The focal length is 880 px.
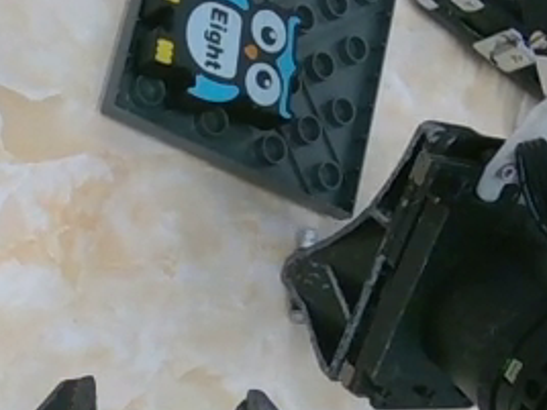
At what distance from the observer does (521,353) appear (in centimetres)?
26.6

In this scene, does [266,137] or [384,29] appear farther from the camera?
[384,29]

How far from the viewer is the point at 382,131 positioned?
44.9cm

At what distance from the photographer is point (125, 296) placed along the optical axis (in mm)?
351

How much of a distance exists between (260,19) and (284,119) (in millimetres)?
42

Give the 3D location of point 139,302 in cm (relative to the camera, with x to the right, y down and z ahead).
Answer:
(-5.5, 4.0, 35.5)

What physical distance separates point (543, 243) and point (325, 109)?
0.498 feet

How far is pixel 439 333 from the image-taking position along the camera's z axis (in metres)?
0.296

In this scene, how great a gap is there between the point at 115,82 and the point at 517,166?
0.521 feet

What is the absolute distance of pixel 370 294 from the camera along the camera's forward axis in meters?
0.315

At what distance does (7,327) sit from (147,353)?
0.061 m

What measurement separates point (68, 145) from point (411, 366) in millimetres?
155

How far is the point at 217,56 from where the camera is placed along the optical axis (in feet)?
1.173

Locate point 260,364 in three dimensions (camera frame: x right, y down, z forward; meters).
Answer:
(-0.007, 0.070, 0.386)

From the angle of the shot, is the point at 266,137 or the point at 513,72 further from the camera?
the point at 513,72

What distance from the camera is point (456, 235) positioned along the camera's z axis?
28.9cm

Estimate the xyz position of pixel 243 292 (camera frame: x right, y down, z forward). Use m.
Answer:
(-0.014, 0.039, 0.386)

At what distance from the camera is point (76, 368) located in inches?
13.15

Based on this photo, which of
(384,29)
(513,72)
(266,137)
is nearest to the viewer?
(266,137)

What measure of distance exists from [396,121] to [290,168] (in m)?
0.080

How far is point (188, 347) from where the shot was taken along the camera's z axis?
0.366 m

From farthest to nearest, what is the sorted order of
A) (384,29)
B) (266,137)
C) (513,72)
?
(513,72), (384,29), (266,137)
